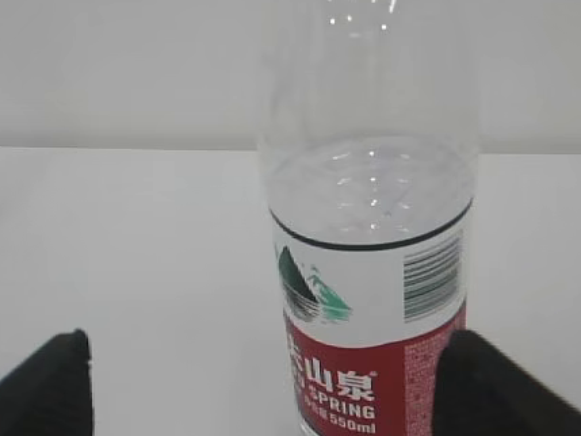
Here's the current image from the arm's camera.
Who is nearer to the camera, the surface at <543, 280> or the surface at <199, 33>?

the surface at <543, 280>

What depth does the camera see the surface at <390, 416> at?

It's 22.0 cm away.

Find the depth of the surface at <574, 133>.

That's 46.1 cm.

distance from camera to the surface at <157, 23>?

Looks like 46.5 cm.

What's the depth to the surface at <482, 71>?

Depth: 44.6 cm.

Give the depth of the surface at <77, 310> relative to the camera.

Roughly 36.4 cm from the viewpoint.

